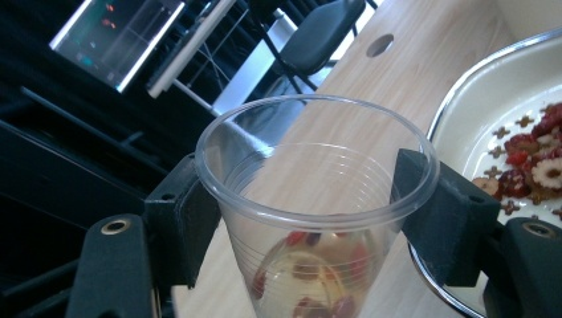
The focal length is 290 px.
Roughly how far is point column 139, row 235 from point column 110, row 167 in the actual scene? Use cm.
It's about 189.0 cm.
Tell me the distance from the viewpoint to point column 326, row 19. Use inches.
Point column 326, row 19 sits about 45.2 in away.
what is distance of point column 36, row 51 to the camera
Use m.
Looks like 1.523 m.
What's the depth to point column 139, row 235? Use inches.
Approximately 2.5 in.
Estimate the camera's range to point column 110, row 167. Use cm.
Depth: 168.7 cm.
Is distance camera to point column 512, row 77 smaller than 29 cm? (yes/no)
Yes
